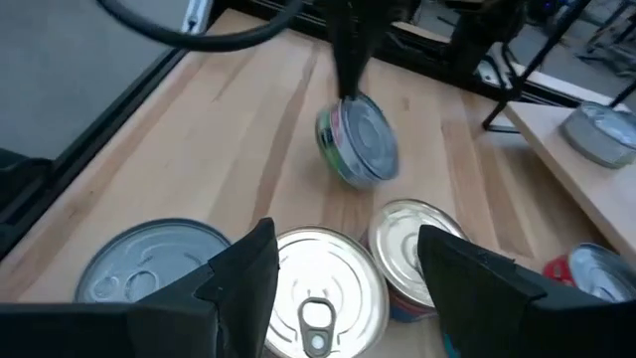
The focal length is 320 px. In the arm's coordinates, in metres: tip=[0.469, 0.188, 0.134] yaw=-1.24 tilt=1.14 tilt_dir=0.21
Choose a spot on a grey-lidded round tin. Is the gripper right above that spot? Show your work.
Grey-lidded round tin: pixel (166, 247)
Where the gripper would land: (299, 330)
Error right in the picture ≈ -0.082 m
Error up in the picture ≈ 0.042 m
Picture right, in the arm's axes = (cos(yaw), sin(yaw)) = (cos(-1.24), sin(-1.24)) = (0.325, -0.946)
Picture up, in the arm's axes = (-sin(yaw), cos(yaw)) = (0.946, 0.325)
Move = error right × picture right + error up × picture up = -0.082 × (0.325, -0.946) + 0.042 × (0.946, 0.325) = (0.013, 0.091) m
Target = tip + move = (0.469, 0.188) + (0.013, 0.091) = (0.482, 0.279) m
Length of the move = √(0.013² + 0.091²) = 0.092 m
Lined up (within 0.02 m)? 0.092 ≥ 0.02, so no
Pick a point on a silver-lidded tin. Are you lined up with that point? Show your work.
Silver-lidded tin: pixel (404, 214)
Where the gripper would land: (299, 330)
Error right in the picture ≈ 0.075 m
Error up in the picture ≈ 0.090 m
Picture right, in the arm's axes = (cos(yaw), sin(yaw)) = (cos(-1.24), sin(-1.24)) = (0.325, -0.946)
Picture up, in the arm's axes = (-sin(yaw), cos(yaw)) = (0.946, 0.325)
Move = error right × picture right + error up × picture up = 0.075 × (0.325, -0.946) + 0.090 × (0.946, 0.325) = (0.110, -0.042) m
Target = tip + move = (0.469, 0.188) + (0.110, -0.042) = (0.579, 0.146) m
Length of the move = √(0.110² + (-0.042)²) = 0.118 m
Lined up (within 0.02 m)? 0.118 ≥ 0.02, so no
